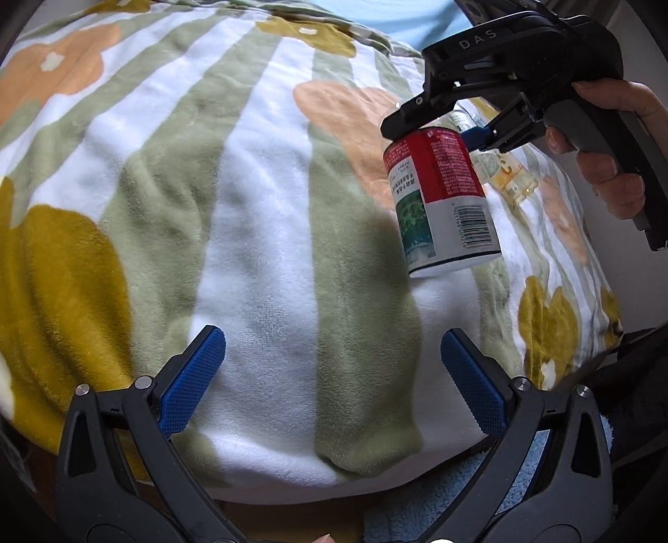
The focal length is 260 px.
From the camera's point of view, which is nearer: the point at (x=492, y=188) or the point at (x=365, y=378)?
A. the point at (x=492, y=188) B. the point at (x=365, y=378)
B
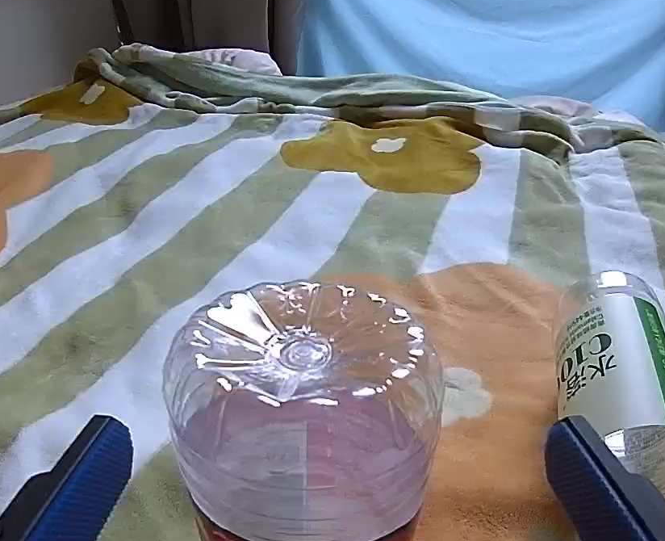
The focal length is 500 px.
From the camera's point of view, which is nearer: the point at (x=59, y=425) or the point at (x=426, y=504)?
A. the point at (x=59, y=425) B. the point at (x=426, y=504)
B
